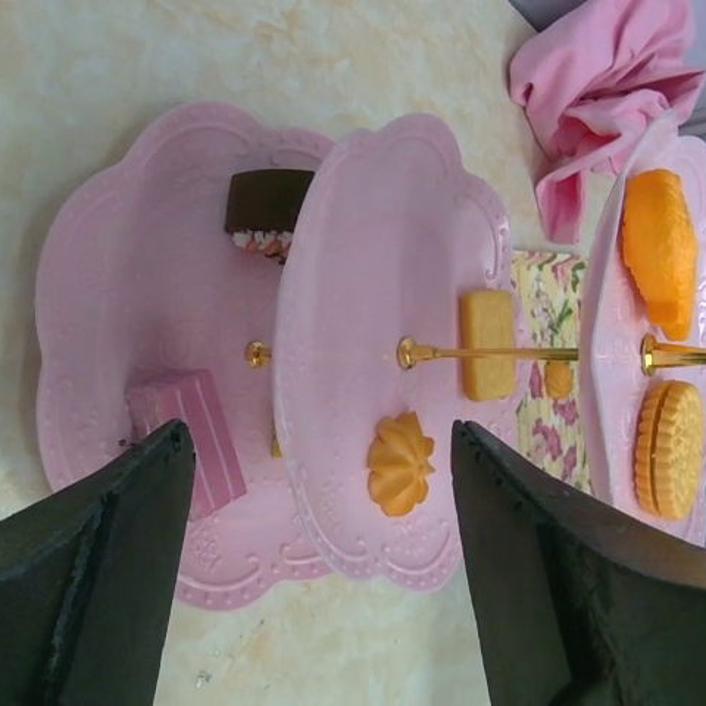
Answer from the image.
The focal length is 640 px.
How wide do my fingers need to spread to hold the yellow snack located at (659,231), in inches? 0.8 in
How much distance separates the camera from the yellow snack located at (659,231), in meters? 0.188 m
